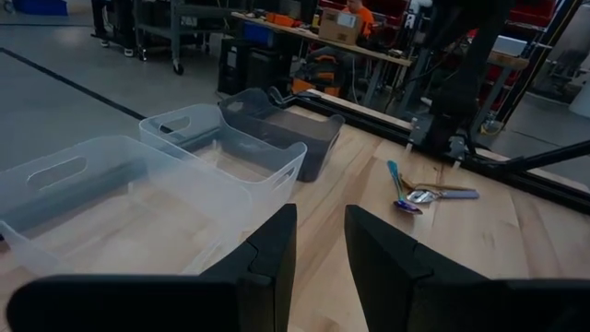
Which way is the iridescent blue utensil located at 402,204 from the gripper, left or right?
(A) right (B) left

A

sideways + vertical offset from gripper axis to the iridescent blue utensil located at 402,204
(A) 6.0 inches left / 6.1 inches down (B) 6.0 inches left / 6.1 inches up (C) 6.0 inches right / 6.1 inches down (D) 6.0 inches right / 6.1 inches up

C

